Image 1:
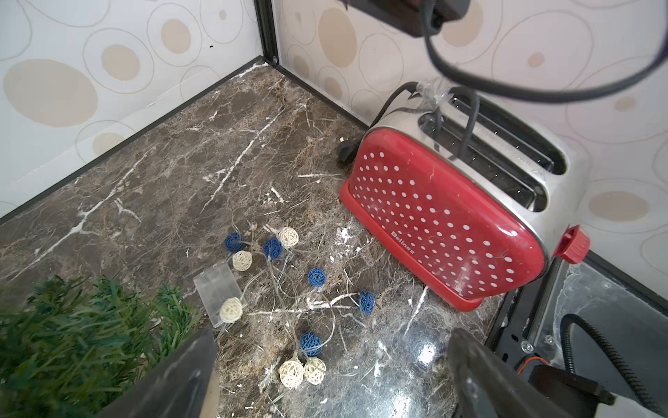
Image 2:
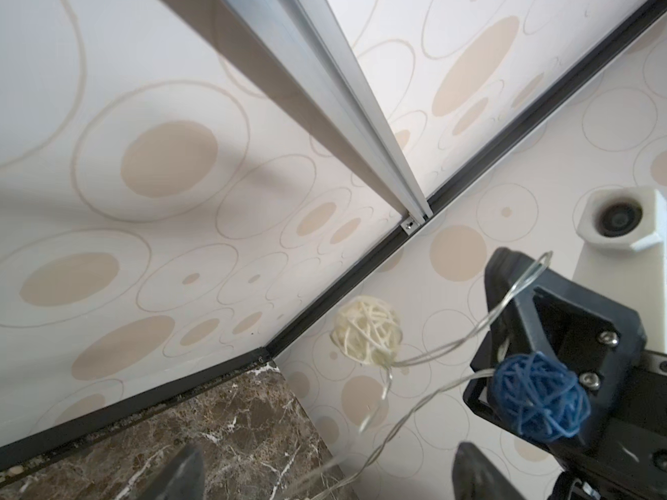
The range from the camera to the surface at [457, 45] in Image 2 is 0.31 m.
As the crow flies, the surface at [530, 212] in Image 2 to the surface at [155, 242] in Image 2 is 0.63 m.
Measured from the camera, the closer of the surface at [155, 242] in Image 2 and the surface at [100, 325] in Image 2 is the surface at [155, 242] in Image 2.
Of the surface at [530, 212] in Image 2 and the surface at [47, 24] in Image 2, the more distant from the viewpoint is the surface at [530, 212] in Image 2.
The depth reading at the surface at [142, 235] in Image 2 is 0.24 m.
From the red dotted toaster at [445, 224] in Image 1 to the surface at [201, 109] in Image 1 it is 0.54 m.
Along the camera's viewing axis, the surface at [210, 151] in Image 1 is 0.47 m out.
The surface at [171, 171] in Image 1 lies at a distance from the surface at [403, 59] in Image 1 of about 0.48 m.
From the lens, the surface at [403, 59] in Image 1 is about 0.43 m away.
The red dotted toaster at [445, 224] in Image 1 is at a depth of 0.27 m.
